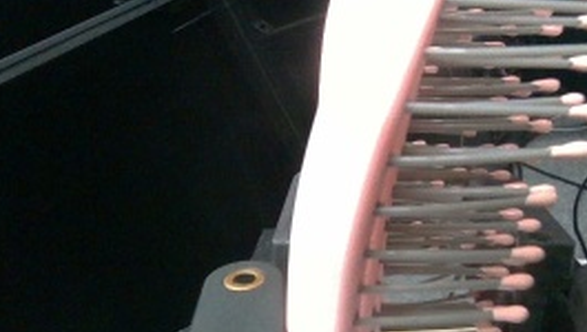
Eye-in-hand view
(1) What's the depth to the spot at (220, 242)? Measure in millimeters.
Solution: 1355 mm
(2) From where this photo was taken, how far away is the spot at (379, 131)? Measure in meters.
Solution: 0.060 m
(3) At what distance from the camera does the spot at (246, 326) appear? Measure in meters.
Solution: 0.065 m
